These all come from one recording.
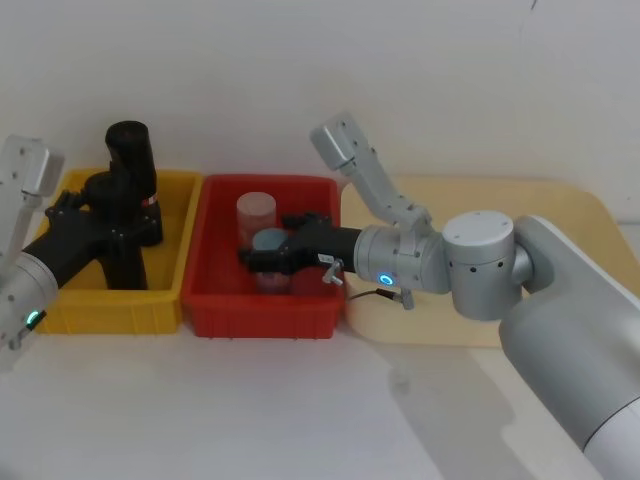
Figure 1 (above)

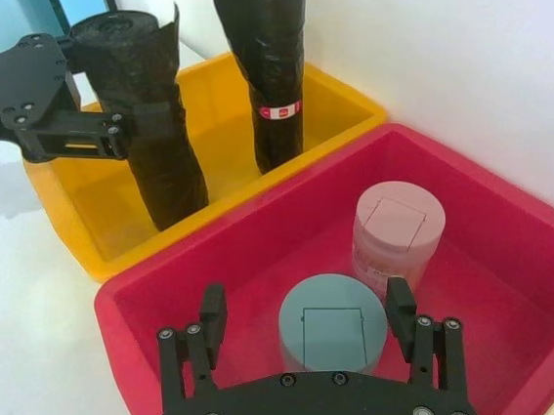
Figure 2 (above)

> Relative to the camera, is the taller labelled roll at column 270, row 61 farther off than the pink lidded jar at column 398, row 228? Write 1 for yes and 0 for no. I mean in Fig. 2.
1
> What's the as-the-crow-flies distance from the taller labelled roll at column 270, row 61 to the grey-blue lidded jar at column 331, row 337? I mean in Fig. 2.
18.2cm
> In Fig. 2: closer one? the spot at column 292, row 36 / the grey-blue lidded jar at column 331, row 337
the grey-blue lidded jar at column 331, row 337
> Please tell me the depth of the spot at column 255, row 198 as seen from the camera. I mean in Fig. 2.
24.5cm
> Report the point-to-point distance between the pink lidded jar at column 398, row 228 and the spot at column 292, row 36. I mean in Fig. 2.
14.3cm
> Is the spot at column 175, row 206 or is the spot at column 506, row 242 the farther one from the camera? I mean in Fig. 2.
the spot at column 175, row 206
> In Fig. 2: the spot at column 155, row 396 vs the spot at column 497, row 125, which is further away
the spot at column 497, row 125
